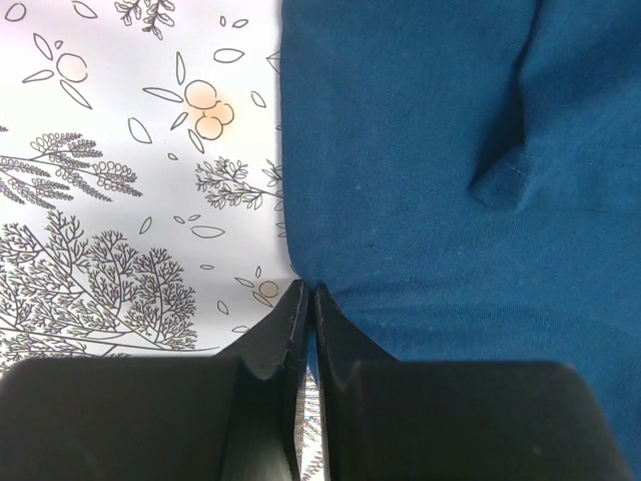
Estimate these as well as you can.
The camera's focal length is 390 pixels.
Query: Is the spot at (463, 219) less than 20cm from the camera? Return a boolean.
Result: true
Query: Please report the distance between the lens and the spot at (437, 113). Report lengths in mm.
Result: 126mm
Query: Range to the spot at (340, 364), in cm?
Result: 7.4cm
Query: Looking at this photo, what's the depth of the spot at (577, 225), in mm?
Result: 148mm
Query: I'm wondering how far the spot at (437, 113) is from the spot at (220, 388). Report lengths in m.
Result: 0.118m
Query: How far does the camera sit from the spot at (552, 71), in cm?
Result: 11.7cm
